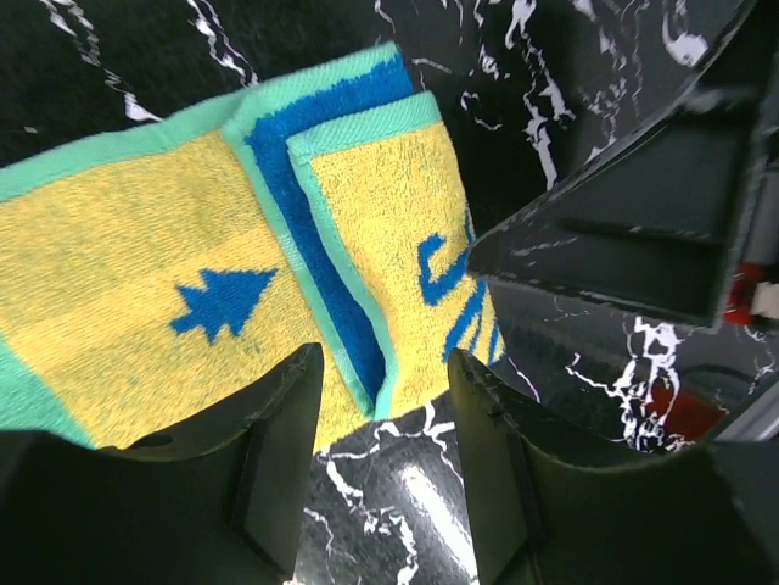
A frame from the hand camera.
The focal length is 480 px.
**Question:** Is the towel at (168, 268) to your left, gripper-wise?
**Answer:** yes

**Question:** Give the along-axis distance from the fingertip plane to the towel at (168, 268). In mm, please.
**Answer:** 28 mm

